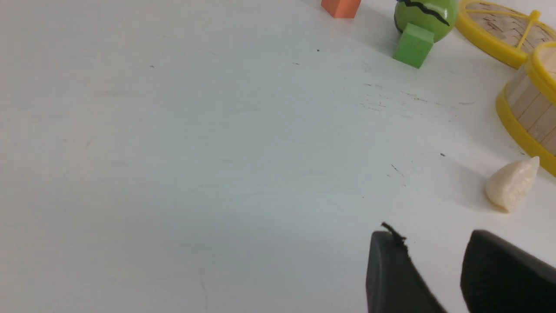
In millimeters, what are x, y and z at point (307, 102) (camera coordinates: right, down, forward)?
(26, -56, 368)

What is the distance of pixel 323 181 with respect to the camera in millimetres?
297

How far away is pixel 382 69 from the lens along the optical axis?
45.6 cm

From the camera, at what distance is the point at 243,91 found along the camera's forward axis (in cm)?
35.4

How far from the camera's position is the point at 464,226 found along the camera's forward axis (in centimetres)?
30.1

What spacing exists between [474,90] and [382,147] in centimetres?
21.0

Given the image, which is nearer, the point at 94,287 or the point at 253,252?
the point at 94,287

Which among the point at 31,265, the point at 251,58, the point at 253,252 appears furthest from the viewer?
the point at 251,58

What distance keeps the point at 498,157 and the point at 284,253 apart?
0.854ft

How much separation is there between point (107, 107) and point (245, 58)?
0.152 m

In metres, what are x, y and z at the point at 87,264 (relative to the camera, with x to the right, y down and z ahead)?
(-0.102, 0.054, 0.207)

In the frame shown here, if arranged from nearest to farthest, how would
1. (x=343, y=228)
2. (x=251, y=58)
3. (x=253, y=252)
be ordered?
1. (x=253, y=252)
2. (x=343, y=228)
3. (x=251, y=58)

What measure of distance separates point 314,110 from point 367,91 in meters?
0.082

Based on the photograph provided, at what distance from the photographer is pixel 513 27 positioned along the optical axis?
0.591 metres

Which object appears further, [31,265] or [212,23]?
[212,23]

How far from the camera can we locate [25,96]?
0.283 meters

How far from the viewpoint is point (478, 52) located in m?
0.571

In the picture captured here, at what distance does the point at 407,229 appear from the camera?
0.932 ft

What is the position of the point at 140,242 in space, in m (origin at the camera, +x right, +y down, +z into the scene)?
(-0.080, 0.046, 0.223)

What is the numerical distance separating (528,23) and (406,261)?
667 mm

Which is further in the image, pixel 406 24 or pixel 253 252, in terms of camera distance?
pixel 406 24

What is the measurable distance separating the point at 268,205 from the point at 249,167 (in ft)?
0.118

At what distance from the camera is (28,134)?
0.258 meters
